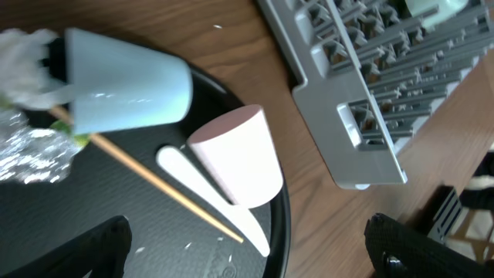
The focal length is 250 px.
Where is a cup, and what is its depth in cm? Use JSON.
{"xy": [230, 144], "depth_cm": 21.6}
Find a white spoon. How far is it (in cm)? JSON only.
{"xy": [172, 161], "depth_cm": 24.9}
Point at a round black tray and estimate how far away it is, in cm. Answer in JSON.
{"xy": [50, 211], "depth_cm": 20.4}
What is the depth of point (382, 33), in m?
0.384
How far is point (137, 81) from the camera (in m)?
0.186
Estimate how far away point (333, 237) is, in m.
0.356
